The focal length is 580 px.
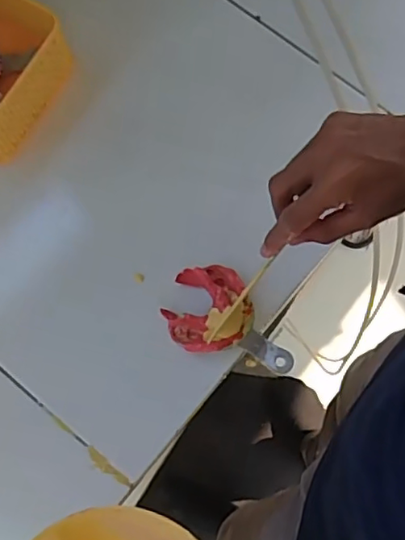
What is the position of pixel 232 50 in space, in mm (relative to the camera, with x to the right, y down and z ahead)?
(30, -214, 584)

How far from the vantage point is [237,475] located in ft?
4.06

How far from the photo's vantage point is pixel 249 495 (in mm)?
1224

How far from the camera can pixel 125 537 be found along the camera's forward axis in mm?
376

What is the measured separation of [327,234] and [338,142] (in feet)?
0.23

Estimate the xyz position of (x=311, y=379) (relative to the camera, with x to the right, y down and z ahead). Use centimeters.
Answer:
(23.9, 24.2, 127.5)

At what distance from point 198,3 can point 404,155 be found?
0.30m

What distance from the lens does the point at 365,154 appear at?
0.39m

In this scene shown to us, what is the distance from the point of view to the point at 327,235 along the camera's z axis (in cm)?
43.2

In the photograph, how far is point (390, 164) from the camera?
388 millimetres

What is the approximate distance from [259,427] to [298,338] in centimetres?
21.6

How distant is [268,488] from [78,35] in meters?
1.00

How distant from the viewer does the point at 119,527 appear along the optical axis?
1.226 ft

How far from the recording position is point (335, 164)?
0.40 meters

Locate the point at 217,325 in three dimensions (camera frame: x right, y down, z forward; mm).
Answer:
(12, 46, 474)

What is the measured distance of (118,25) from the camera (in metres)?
0.59
